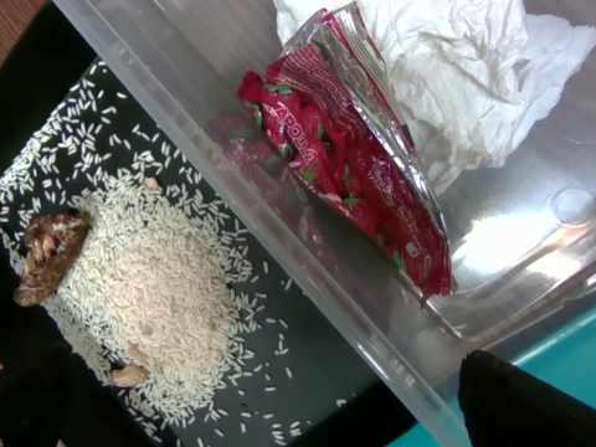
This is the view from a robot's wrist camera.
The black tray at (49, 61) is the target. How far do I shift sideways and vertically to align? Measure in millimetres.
125 millimetres left; 56 millimetres up
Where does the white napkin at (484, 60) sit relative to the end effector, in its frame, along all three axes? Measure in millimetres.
88 millimetres right; 61 millimetres up; 104 millimetres forward
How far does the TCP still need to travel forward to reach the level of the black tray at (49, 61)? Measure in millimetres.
174 millimetres
